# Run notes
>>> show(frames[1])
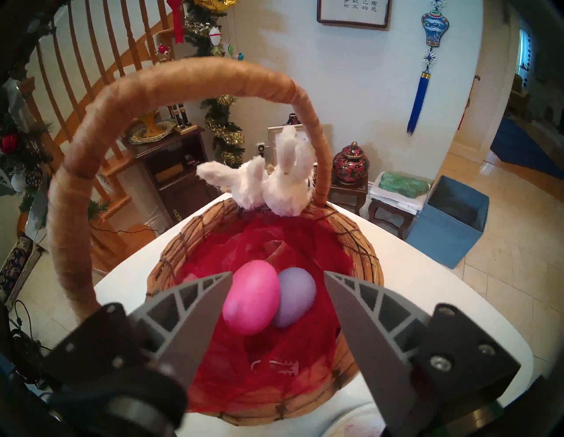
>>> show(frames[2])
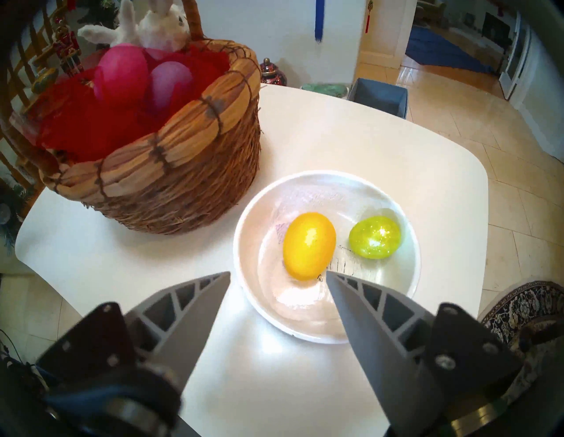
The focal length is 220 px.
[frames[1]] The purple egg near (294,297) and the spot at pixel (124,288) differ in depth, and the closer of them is the purple egg near (294,297).
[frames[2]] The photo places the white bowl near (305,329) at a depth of 13.1cm.
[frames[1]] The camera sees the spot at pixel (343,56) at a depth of 105.5cm.
